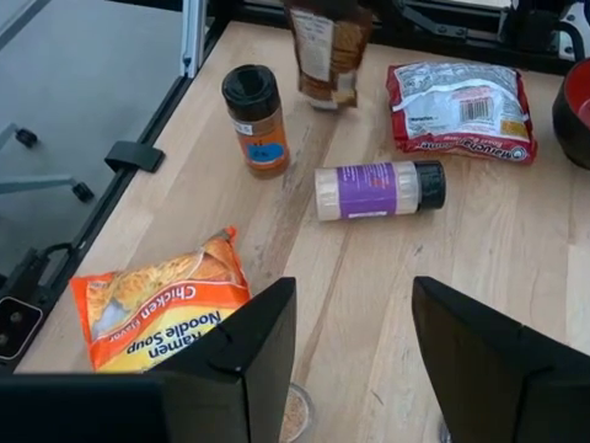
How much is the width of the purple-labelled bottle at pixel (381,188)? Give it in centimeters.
4.6 centimeters

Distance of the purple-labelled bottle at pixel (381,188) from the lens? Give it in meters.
0.338 meters

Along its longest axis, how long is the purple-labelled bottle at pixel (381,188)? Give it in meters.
0.111 meters

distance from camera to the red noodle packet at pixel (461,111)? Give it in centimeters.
37.0 centimeters

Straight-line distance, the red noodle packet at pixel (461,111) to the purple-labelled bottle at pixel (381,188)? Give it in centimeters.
11.5 centimeters

